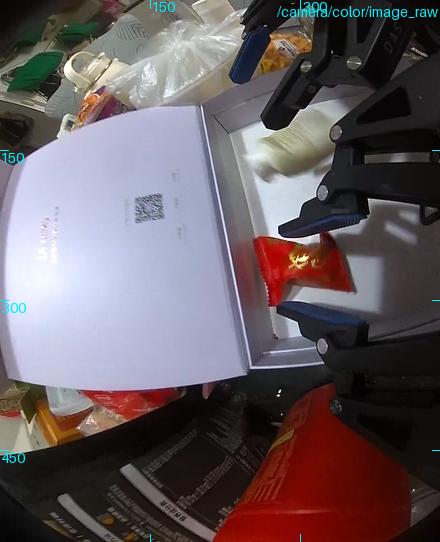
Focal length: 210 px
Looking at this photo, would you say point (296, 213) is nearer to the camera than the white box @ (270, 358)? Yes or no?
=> No.
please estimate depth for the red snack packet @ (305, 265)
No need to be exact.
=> About 13 cm from the camera.
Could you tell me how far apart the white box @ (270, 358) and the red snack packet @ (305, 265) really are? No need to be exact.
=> Somewhere around 6 cm.
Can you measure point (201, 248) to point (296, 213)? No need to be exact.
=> Close to 9 cm.
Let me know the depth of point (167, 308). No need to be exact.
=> Around 11 cm.
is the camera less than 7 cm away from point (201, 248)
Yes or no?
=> No.
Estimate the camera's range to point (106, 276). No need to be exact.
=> 11 cm or so.
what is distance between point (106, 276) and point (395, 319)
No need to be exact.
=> Around 20 cm.
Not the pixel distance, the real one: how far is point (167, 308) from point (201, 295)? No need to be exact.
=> About 2 cm.
